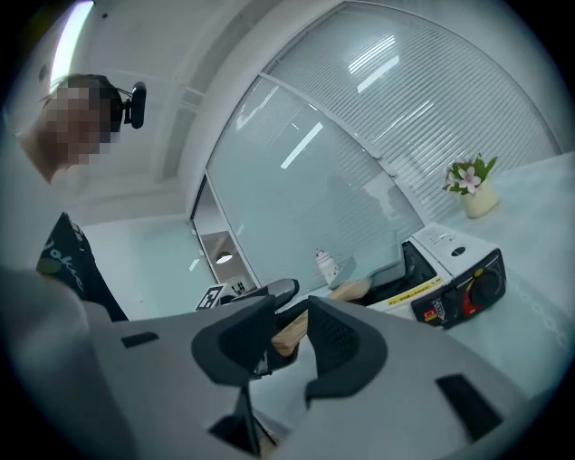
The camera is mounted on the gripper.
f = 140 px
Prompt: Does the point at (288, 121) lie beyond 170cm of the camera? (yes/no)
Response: no

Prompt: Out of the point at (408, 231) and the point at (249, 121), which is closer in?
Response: the point at (408, 231)

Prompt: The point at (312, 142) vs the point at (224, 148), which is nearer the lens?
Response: the point at (312, 142)

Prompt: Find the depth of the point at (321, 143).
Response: 62.8cm

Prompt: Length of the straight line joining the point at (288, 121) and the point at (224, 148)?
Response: 75.0cm

